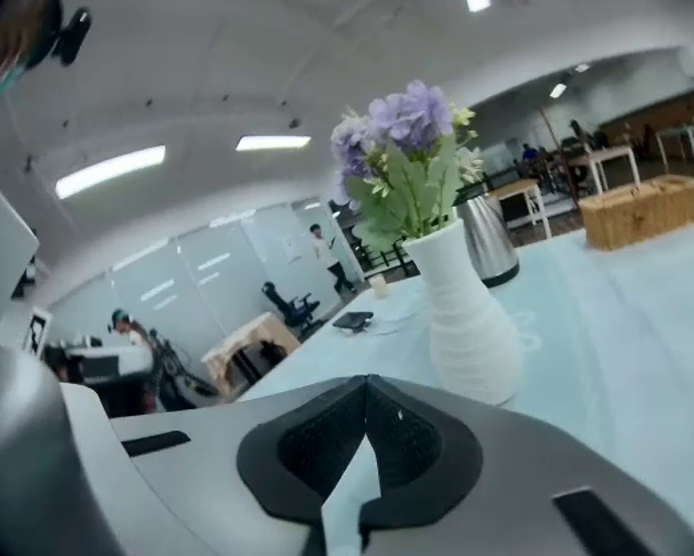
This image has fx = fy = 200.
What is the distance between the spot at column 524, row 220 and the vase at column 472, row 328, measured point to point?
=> 12.3 feet
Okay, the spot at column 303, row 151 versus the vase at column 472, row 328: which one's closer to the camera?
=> the vase at column 472, row 328
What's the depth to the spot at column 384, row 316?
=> 1.8 feet
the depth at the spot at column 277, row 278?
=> 11.5 feet
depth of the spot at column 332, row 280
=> 13.9 feet
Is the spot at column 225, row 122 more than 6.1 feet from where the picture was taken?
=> yes
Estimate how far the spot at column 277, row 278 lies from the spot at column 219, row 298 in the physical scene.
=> 3.4 feet
